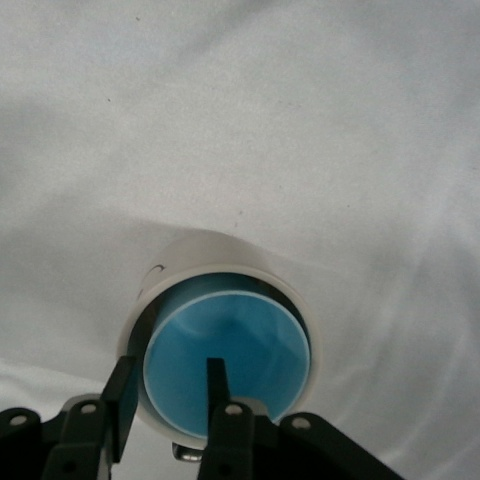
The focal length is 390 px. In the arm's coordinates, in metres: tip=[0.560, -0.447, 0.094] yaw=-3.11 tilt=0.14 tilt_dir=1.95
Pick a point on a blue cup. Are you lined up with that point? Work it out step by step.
Blue cup: at (213, 315)
Spot straight below the gripper: (172, 339)
Offset right in the image ≈ 0.025 m
Offset up in the image ≈ 0.001 m
Image right, in the arm's axes = (cos(yaw), sin(yaw)) = (cos(-3.11), sin(-3.11)) = (-1.000, -0.032)
Image up, in the arm's axes = (-sin(yaw), cos(yaw)) = (0.032, -1.000)
Move = offset right × image right + offset up × image up = 0.025 × (-1.000, -0.032) + 0.001 × (0.032, -1.000) = (-0.025, -0.002) m
Target = tip + move = (0.560, -0.447) + (-0.025, -0.002) = (0.535, -0.449) m
Distance to move = √((-0.025)² + (-0.002)²) = 0.025 m
Lined up (within 0.02 m)? 0.025 ≥ 0.02, so no
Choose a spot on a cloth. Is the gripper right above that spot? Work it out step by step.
Cloth: at (55, 139)
Spot straight below the gripper: (172, 339)
Offset right in the image ≈ -0.067 m
Offset up in the image ≈ 0.109 m
Image right, in the arm's axes = (cos(yaw), sin(yaw)) = (cos(-3.11), sin(-3.11)) = (-1.000, -0.032)
Image up, in the arm's axes = (-sin(yaw), cos(yaw)) = (0.032, -1.000)
Move = offset right × image right + offset up × image up = -0.067 × (-1.000, -0.032) + 0.109 × (0.032, -1.000) = (0.070, -0.107) m
Target = tip + move = (0.560, -0.447) + (0.070, -0.107) = (0.630, -0.554) m
Distance to move = √(0.070² + (-0.107)²) = 0.128 m
Lined up (within 0.02 m)? 0.128 ≥ 0.02, so no
